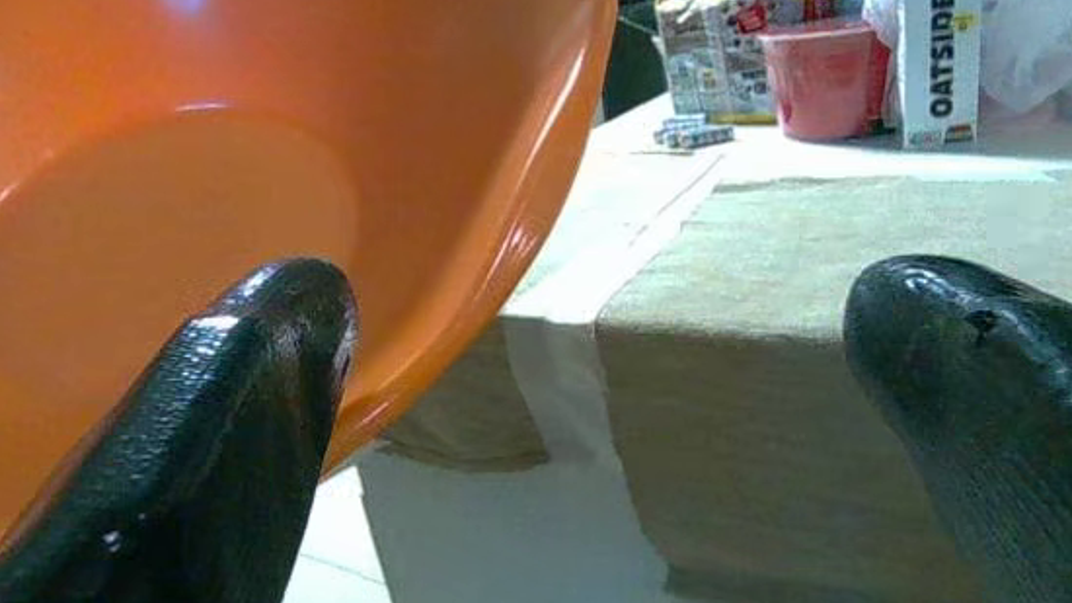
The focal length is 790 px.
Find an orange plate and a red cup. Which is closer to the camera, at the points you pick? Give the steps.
Orange plate: pixel (227, 47), depth ~ 20.8 cm
Red cup: pixel (825, 63), depth ~ 57.7 cm
Compare the depths: 20.8 < 57.7
Answer: orange plate
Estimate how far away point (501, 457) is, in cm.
40.1
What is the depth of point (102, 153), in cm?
20.1
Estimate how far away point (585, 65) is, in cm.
14.8
